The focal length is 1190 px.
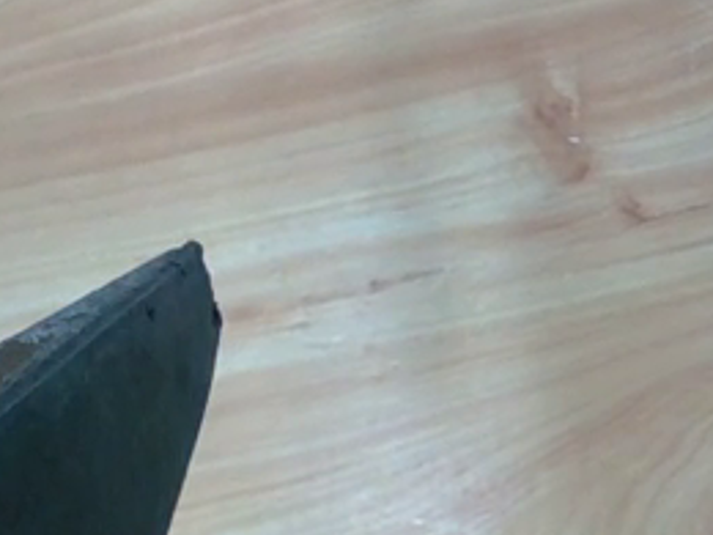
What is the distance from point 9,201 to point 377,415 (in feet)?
0.401

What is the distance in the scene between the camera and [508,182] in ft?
1.110

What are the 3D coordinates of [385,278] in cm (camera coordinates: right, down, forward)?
(0.9, 0.3, 34.4)

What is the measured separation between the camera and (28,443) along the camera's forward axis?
0.104m

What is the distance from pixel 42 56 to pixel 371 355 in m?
0.129

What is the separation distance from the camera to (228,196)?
0.351 m

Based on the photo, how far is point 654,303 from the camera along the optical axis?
1.088 feet

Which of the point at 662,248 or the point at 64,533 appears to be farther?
the point at 662,248

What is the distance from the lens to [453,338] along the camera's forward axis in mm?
341

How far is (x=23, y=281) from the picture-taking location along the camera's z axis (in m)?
0.361

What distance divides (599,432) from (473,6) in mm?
127

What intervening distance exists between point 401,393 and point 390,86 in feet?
0.287

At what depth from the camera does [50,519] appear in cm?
10.9

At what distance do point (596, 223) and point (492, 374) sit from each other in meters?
0.052

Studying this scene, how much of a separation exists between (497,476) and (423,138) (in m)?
0.098

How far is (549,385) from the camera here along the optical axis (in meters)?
0.337

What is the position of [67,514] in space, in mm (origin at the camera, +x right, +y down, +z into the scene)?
(-24, 21, 112)

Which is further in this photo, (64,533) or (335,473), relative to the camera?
(335,473)

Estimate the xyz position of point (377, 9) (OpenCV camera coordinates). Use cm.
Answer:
(0.6, -7.5, 34.4)

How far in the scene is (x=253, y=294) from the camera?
0.350 metres
